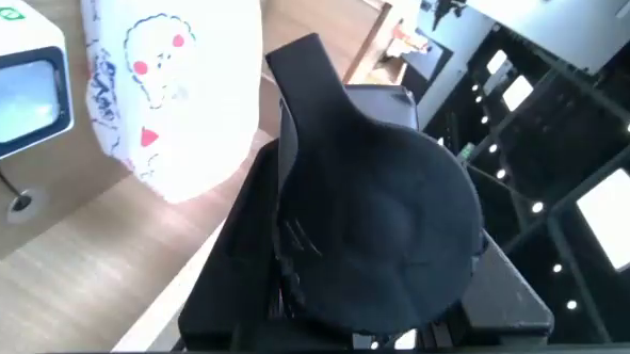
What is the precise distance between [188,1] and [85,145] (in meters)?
0.298

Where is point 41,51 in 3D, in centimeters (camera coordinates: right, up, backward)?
(-22.9, 10.5, -28.1)

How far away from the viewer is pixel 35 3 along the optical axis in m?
0.318

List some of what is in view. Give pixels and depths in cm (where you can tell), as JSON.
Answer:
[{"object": "shopping bag", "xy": [180, 75]}, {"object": "scanner", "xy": [15, 86], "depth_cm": 27.7}, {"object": "dark package", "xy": [228, 278]}]

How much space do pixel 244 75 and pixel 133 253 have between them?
1.023 feet

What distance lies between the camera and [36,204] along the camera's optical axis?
469 mm

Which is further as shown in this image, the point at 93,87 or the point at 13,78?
the point at 93,87

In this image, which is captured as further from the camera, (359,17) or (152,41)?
(359,17)

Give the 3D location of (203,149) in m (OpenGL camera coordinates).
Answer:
(-0.181, 0.044, -0.560)

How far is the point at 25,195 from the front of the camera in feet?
1.458

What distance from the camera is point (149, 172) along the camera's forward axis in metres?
0.498

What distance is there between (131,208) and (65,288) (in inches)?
6.44

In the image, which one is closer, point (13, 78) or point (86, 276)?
point (13, 78)

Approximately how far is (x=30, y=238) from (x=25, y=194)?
7.4 centimetres

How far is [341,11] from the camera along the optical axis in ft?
2.552

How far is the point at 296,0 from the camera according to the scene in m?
0.789

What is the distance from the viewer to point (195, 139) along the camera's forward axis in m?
0.551

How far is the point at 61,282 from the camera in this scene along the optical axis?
0.453m
